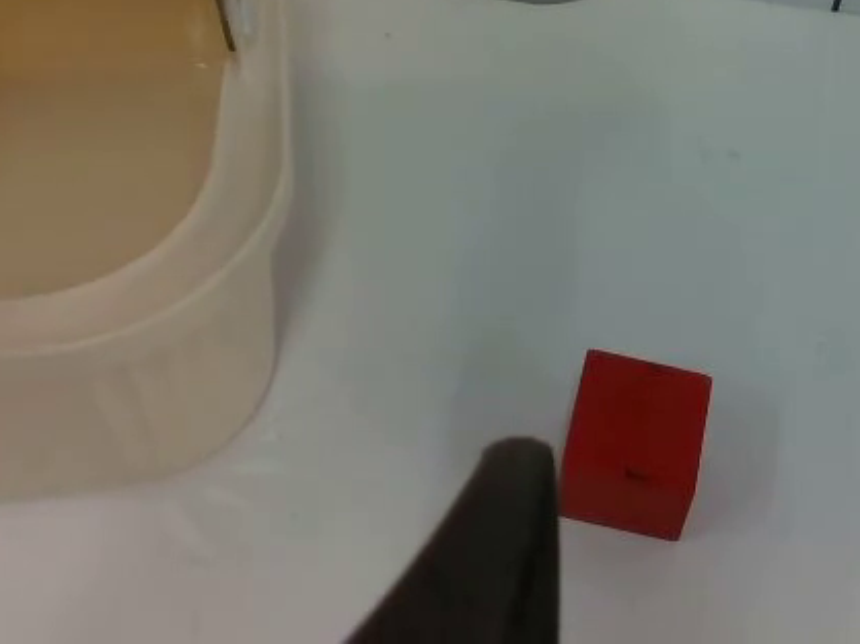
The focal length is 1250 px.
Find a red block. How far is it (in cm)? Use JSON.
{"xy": [636, 443], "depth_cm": 46.3}
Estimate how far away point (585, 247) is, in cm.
57.7
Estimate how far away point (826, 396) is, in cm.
54.1
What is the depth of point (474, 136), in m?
0.612
